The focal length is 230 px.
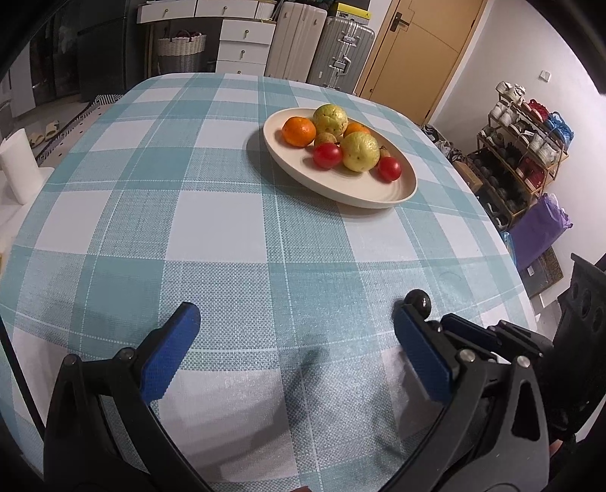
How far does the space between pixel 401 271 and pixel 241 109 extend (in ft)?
1.115

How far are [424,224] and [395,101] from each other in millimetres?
2513

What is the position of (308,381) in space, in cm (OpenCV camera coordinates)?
(0.8, 9.9, 13.8)

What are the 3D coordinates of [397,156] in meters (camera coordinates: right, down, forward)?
(0.157, -0.128, 0.325)

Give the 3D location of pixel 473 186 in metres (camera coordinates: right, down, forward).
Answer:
(1.349, -0.398, 1.381)

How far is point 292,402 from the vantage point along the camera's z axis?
0.127m

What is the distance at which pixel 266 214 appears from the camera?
0.218 meters

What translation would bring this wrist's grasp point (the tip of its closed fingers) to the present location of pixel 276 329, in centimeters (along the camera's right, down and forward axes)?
(-1.5, 3.0, 2.6)

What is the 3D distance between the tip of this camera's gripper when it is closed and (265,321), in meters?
0.043

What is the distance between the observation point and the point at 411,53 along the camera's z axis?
5.167ft

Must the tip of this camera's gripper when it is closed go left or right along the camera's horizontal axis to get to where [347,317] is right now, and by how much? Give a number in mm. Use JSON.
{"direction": "right", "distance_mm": 41}

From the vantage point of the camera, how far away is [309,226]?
0.222 meters

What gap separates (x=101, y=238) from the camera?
0.153 m

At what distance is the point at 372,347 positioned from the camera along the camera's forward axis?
163 mm

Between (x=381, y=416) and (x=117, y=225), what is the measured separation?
0.894ft

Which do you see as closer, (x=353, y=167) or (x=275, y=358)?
(x=275, y=358)

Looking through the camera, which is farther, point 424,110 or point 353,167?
point 424,110

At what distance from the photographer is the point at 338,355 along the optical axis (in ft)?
0.507

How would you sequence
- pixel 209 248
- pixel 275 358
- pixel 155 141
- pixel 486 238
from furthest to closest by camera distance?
pixel 486 238 > pixel 155 141 > pixel 209 248 > pixel 275 358

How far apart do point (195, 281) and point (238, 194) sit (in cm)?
10.1

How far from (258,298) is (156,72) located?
200.9 cm

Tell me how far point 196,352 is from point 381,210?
242mm

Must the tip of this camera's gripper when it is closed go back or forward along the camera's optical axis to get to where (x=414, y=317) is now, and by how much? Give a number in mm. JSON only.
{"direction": "back", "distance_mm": 34}

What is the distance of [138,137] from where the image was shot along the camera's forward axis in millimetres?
242

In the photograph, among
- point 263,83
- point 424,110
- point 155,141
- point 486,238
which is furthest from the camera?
point 424,110

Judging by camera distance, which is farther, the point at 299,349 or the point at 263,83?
the point at 263,83

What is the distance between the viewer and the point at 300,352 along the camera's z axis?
0.150 meters
